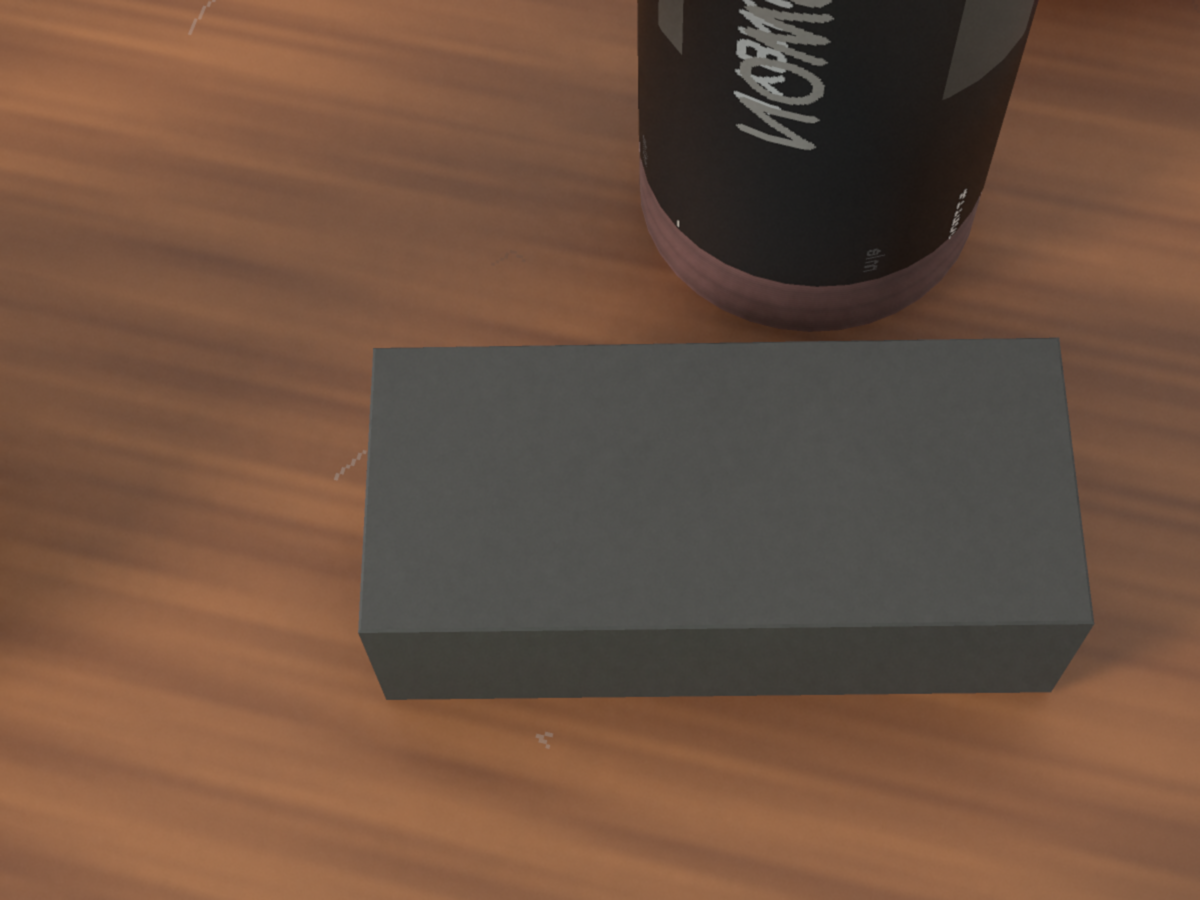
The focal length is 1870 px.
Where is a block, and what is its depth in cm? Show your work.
Position in the image: (721, 520)
Endpoints: (364, 523), (1080, 514)
Span in pixels = sqrt((1080 - 364)^2 + (523 - 514)^2) = 716 px
True span: about 10.0 cm
Distance = focal length * true span / span in pixels = 1870 * 10.0 / 716 = 26.1 cm
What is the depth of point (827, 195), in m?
0.272
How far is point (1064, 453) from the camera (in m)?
0.265
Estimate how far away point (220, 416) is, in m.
0.306
